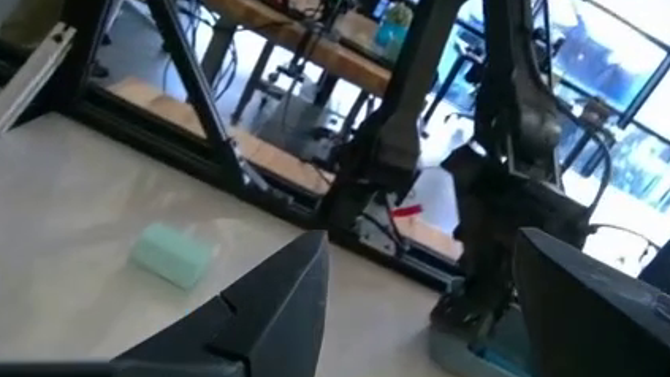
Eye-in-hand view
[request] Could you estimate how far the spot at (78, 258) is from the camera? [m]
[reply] Estimated at 0.46 meters.
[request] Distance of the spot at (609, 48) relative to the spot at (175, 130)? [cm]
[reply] Just about 442 centimeters.
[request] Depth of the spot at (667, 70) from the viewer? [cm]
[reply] It's roughly 409 centimeters from the lens.
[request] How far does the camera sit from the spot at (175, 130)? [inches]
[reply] Estimated at 27 inches.
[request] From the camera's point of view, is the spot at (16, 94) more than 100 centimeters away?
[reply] No
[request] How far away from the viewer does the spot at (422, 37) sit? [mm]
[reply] Around 575 millimeters.
